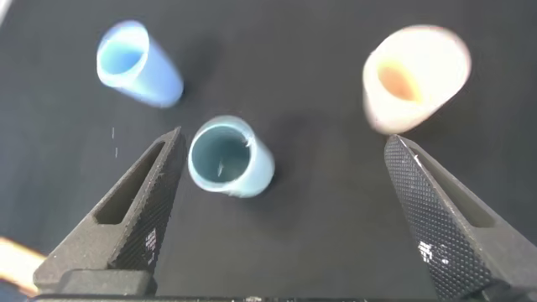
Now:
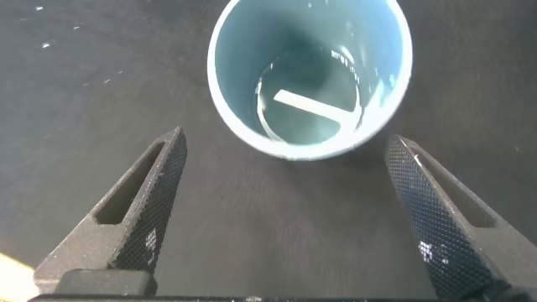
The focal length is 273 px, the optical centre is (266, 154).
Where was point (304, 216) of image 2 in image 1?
[254, 225]
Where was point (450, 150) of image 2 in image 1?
[324, 179]
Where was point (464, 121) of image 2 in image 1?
[328, 163]
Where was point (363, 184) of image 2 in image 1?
[283, 204]
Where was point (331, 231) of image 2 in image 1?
[269, 232]
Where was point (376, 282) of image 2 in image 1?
[295, 257]
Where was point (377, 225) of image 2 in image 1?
[292, 225]
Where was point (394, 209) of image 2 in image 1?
[300, 215]
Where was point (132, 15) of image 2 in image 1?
[160, 131]
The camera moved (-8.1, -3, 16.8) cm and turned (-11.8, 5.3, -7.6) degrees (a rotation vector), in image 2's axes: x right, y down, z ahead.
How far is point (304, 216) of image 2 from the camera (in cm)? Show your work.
Match in image 1: (254, 225)
Lens distortion: small
With the camera's turn undone = (254, 225) rotated by (11.8, -5.3, 7.6) degrees = (224, 164)
Disparity in x = 224 - 304 = -80 px
Pixels from centre = 224 - 266 = -42 px
Depth = (focal length · move right - pixels from centre · move ahead) / disparity = (273 · (-8.1) - (-42) · 16.8) / (-80) = (-2211.3 - (-705.6)) / (-80) = -1505.7 / (-80) = 18.8 cm
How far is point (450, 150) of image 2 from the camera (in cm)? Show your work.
Match in image 1: (324, 179)
Lens distortion: small
With the camera's turn undone = (324, 179) rotated by (11.8, -5.3, 7.6) degrees = (298, 128)
Disparity in x = 298 - 450 = -152 px
Pixels from centre = 298 - 266 = 32 px
Depth = (focal length · move right - pixels from centre · move ahead) / disparity = (273 · (-8.1) - 32 · 16.8) / (-152) = (-2211.3 - 537.6) / (-152) = -2748.9 / (-152) = 18.1 cm
